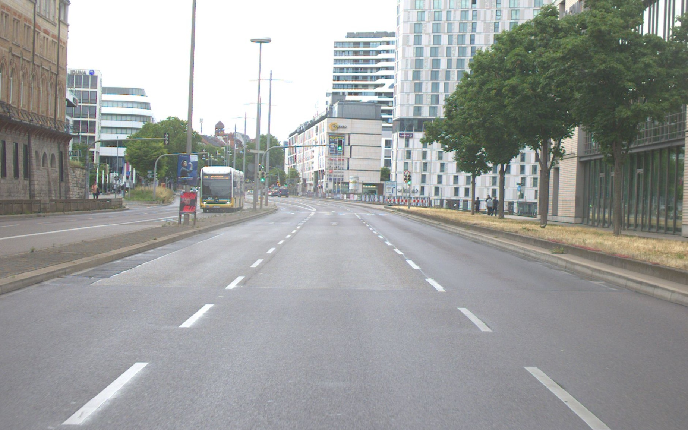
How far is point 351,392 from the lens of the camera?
9841 mm

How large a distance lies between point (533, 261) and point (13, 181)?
55709 millimetres

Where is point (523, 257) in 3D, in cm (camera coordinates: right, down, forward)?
(442, 103, 3141)

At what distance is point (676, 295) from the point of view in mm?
19267

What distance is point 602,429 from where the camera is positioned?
843 cm

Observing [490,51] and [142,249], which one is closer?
[142,249]

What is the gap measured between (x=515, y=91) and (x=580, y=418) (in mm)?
49880

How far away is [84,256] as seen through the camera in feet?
84.8

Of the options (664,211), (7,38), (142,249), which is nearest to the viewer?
(142,249)

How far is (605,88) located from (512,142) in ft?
93.4

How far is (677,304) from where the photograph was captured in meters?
18.5

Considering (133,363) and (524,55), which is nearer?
(133,363)

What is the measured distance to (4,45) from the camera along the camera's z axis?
7545cm

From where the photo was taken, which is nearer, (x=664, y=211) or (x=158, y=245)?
(x=158, y=245)

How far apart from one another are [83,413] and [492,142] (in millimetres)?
68365

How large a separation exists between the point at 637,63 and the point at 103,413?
35.1 metres

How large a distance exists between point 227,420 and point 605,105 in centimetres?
3586

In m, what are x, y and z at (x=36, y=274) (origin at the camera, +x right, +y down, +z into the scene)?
(-4.98, 0.96, 20.63)

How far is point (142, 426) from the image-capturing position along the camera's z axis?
8259 mm

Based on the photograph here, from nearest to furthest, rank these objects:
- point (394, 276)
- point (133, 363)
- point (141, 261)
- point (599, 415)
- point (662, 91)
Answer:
1. point (599, 415)
2. point (133, 363)
3. point (394, 276)
4. point (141, 261)
5. point (662, 91)

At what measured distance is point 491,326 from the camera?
48.8ft

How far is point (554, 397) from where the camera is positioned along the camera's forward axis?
972 cm

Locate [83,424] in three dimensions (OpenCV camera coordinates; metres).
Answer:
(-1.70, 1.36, 8.31)
